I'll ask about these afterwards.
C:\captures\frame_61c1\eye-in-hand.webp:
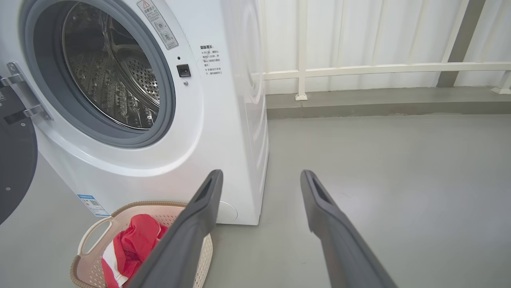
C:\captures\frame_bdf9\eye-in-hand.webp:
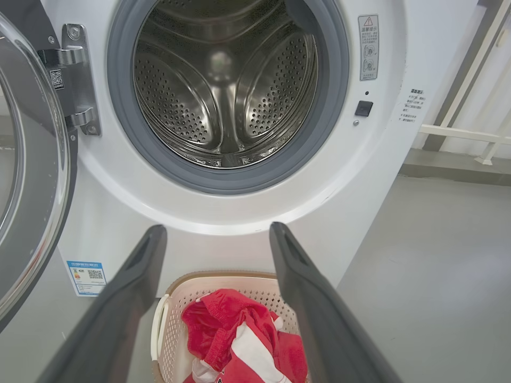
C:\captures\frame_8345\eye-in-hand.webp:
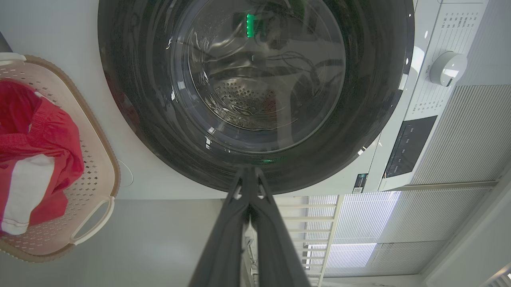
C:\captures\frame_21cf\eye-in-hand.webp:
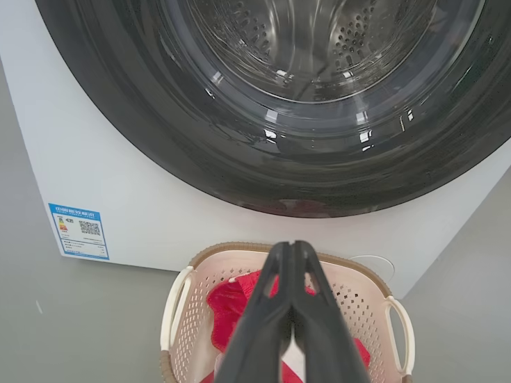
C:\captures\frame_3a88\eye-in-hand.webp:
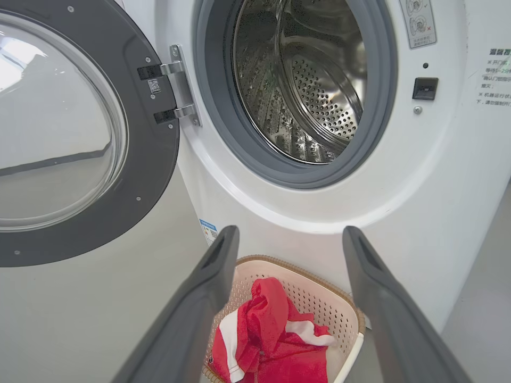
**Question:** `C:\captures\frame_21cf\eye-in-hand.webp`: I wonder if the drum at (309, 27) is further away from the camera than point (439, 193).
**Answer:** No

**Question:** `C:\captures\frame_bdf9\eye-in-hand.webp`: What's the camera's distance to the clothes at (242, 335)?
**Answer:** Estimated at 36 cm.

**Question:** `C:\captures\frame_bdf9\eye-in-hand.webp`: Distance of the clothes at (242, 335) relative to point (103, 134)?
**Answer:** Just about 36 cm.

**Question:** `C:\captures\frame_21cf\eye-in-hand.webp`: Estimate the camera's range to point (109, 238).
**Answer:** Approximately 54 cm.

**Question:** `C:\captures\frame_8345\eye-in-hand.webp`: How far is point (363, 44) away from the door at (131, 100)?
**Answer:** Around 39 cm, point to point.

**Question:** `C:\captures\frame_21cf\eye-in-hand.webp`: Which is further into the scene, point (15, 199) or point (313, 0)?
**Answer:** Probably point (15, 199).

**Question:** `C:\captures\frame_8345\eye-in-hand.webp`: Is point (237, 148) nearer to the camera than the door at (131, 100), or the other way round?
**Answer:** The door at (131, 100), I think.

